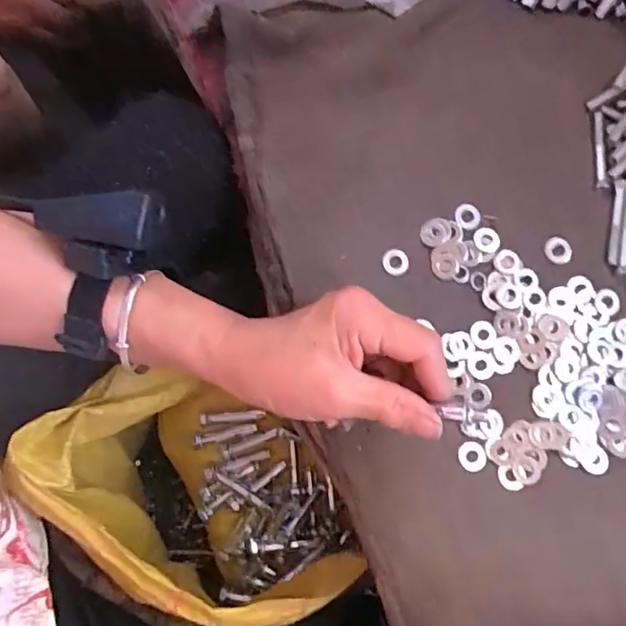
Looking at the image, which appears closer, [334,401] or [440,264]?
[334,401]

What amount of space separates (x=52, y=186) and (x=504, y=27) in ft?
1.217

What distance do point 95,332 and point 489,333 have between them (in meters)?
0.238

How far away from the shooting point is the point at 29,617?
34.1 centimetres

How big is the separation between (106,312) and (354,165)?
0.183m

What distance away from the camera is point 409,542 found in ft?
1.093

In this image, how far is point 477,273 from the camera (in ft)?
1.160

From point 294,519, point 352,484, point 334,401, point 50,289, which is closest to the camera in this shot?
point 334,401

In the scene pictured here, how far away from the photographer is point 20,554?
353 mm

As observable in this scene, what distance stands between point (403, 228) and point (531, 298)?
0.095 meters

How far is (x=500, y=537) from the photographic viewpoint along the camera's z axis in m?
0.326

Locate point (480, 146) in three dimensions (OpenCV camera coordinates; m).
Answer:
(0.114, -0.113, 0.365)

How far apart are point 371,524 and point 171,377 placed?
208 millimetres

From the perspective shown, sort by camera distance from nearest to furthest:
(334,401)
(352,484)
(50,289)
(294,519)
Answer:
1. (334,401)
2. (50,289)
3. (352,484)
4. (294,519)

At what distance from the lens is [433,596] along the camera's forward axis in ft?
1.044

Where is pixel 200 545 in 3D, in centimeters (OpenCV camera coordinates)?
(-12.5, 26.0, 61.3)

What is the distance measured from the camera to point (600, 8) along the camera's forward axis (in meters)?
0.373

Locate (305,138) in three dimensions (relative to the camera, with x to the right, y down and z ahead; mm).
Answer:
(-5, -116, 363)

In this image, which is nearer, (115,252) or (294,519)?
(115,252)

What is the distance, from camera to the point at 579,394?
34.1 centimetres

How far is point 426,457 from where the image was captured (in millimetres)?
343

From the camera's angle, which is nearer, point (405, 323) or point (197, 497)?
point (405, 323)

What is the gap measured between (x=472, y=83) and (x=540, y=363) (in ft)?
0.641
